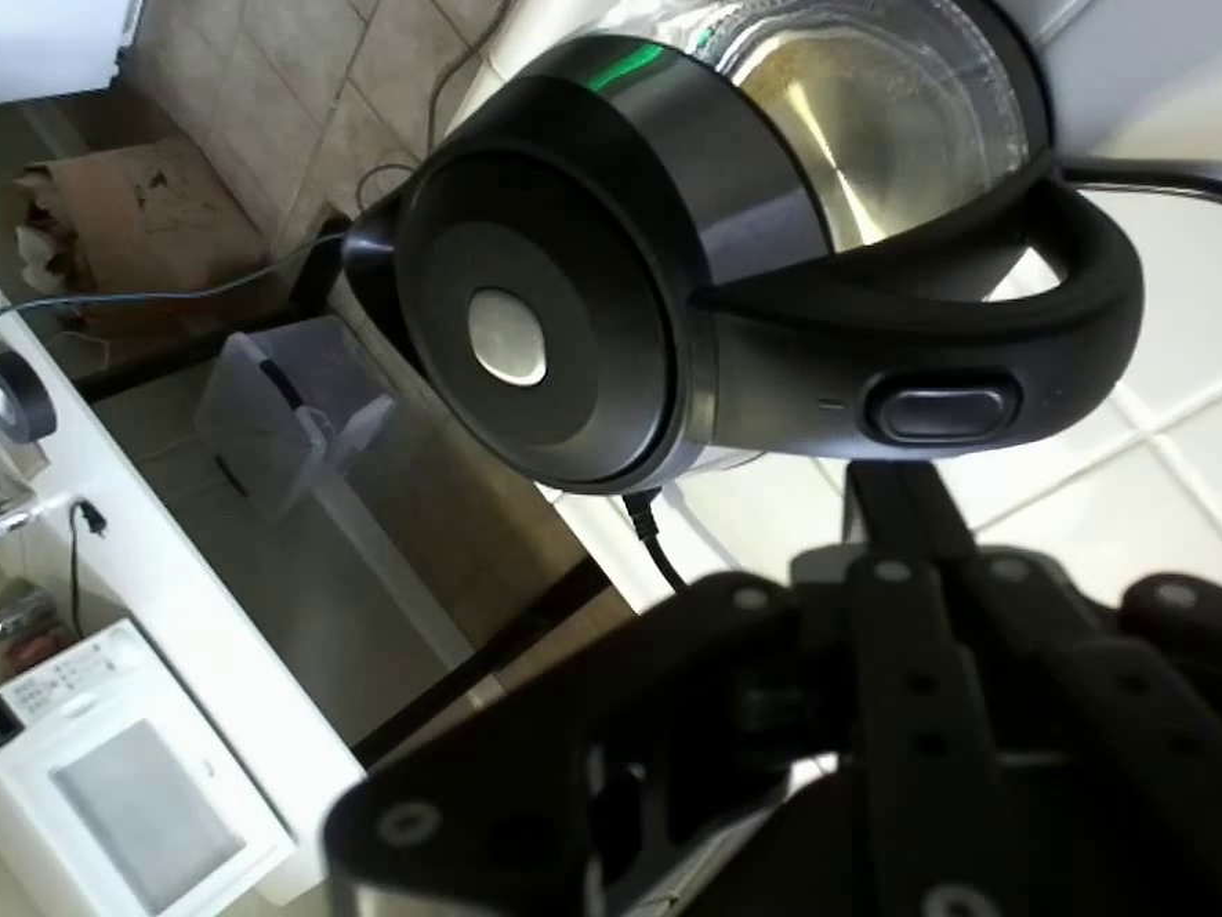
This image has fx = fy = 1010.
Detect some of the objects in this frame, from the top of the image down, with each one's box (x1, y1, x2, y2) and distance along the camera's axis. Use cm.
- cardboard box: [17, 138, 276, 337], 228.5 cm
- clear plastic bin: [195, 316, 394, 519], 222.9 cm

